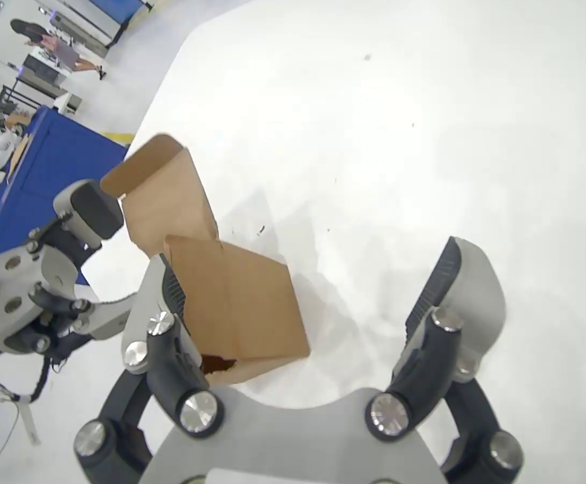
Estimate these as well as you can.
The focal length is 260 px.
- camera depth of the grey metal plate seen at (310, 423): 5.6 cm
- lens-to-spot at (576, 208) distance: 13.7 cm
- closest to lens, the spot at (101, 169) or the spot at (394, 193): the spot at (394, 193)
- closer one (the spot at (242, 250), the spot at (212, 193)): the spot at (242, 250)
